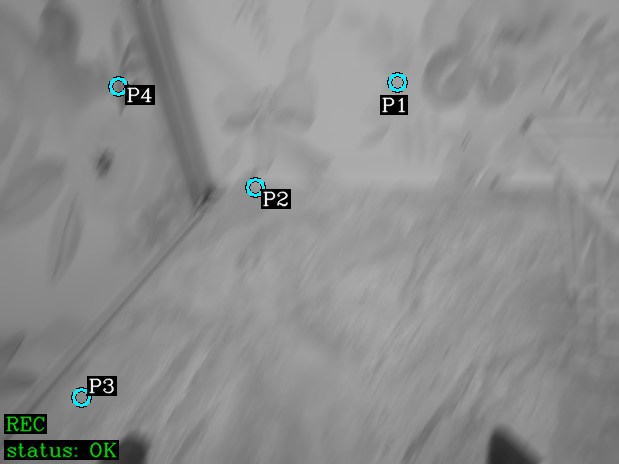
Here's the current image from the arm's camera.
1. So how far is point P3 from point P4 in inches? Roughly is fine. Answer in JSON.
{"value_in": 13}
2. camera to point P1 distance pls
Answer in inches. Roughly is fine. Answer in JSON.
{"value_in": 17}
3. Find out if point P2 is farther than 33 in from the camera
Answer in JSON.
{"value": false}
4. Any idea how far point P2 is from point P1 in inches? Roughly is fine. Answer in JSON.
{"value_in": 9}
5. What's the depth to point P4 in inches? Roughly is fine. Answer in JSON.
{"value_in": 16}
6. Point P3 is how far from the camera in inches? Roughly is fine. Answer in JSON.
{"value_in": 9}
